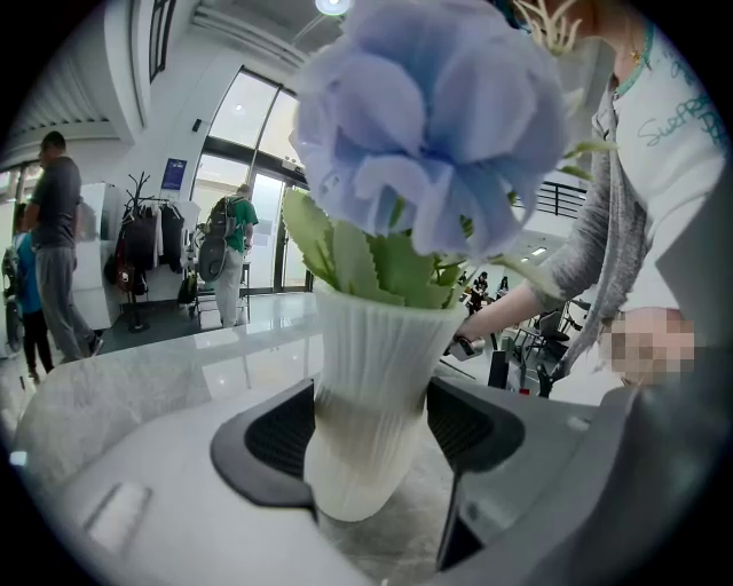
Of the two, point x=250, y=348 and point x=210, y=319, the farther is point x=210, y=319.
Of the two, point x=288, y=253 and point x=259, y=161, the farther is point x=288, y=253.
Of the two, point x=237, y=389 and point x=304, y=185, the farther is point x=304, y=185.
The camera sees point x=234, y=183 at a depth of 2.20 metres.
